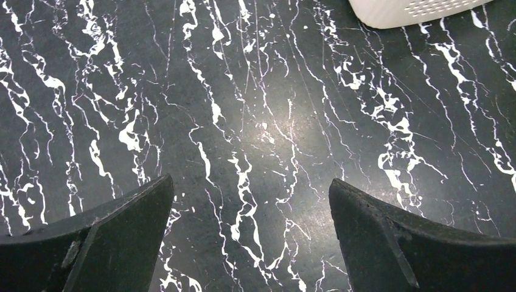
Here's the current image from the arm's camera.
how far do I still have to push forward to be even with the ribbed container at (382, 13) The ribbed container at (382, 13) is 24.5 centimeters ahead.
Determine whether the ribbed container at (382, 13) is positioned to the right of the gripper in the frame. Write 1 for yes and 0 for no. 1
